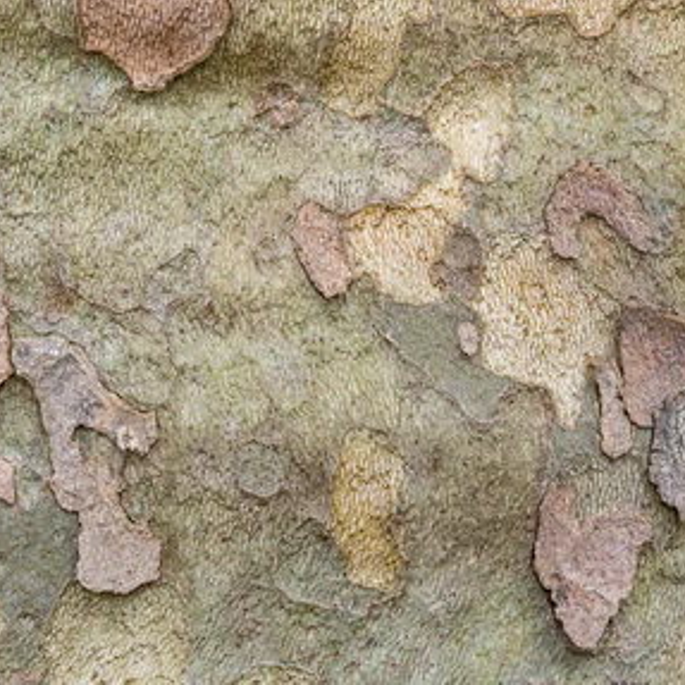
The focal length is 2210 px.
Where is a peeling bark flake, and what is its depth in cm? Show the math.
Location: (84, 473)
Opposite edges: (53, 337), (130, 590)
Apparent span = sqrt((130 - 53)^2 + (590 - 337)^2) = 264 px
Real span ≈ 6.8 cm
Depth = focal length * real span / apparent span = 2210 * 6.8 / 264 = 56.9 cm
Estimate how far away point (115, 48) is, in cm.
58.1
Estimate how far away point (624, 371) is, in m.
0.57
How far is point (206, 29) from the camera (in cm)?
58.0
